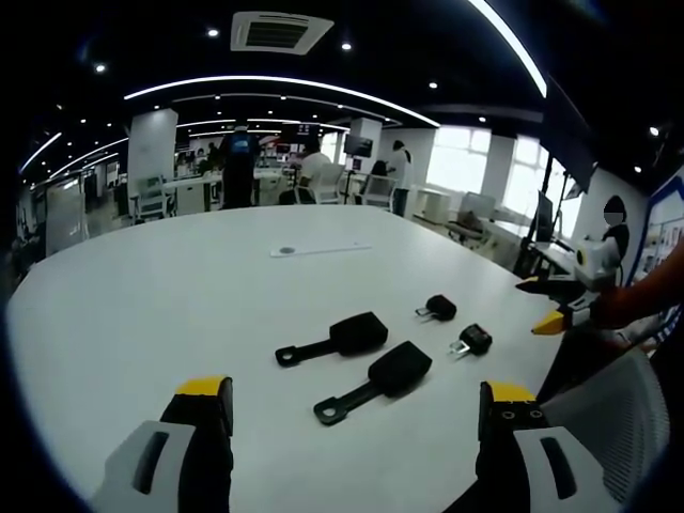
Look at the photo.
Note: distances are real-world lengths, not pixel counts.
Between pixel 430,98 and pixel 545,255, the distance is 519.5 centimeters.
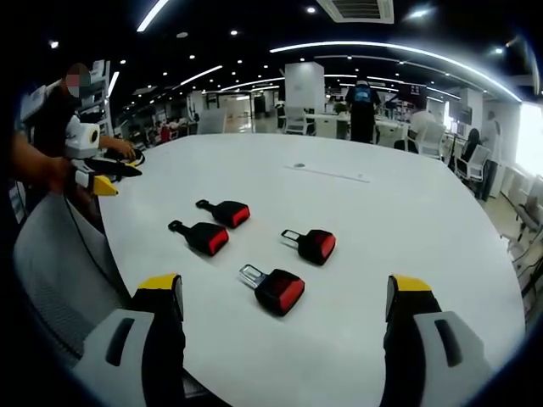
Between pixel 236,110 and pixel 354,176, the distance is 604.7 centimeters.
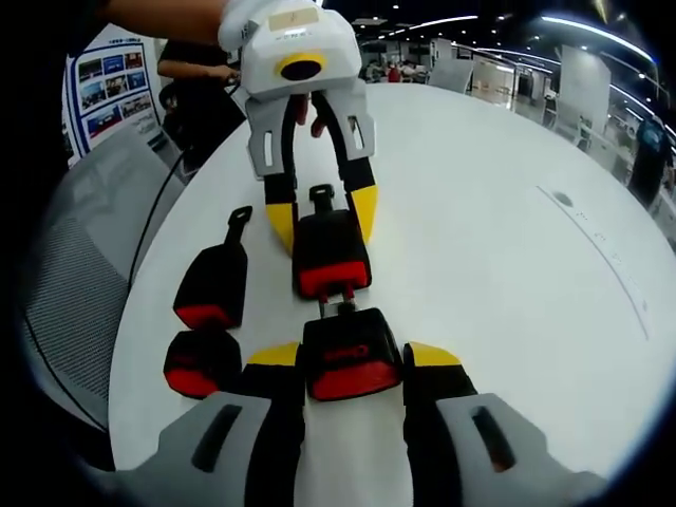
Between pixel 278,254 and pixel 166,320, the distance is 13.3 centimeters.
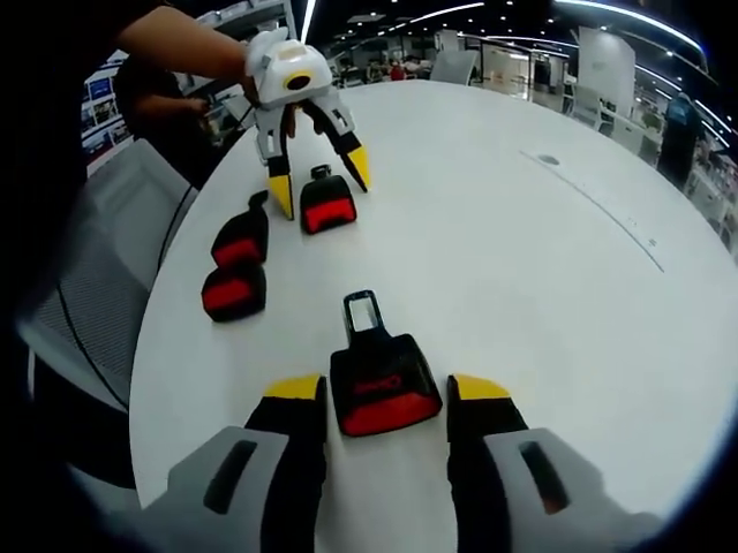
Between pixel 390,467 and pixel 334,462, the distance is 3.0 centimeters.
